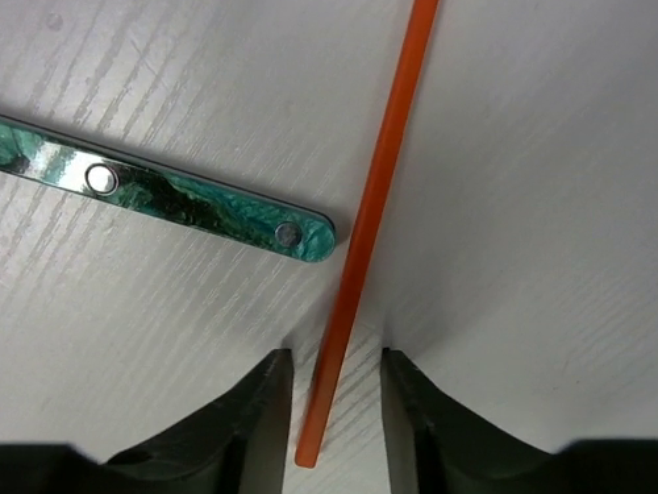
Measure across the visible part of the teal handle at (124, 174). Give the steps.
True span ≈ 1.2 cm
Endpoints: (116, 204), (130, 157)
Apparent span = √((130 − 116)² + (204 − 157)²) = 49 px
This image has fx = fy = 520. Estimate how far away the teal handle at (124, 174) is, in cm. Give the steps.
Depth = focal length × true span / apparent span = 520 × 1.2 / 49 = 12.7 cm
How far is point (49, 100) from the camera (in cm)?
12.1
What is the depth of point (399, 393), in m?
0.115
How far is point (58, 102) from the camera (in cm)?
12.2
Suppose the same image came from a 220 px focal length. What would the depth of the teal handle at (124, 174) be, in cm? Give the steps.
Depth = focal length × true span / apparent span = 220 × 1.2 / 49 = 5.4 cm
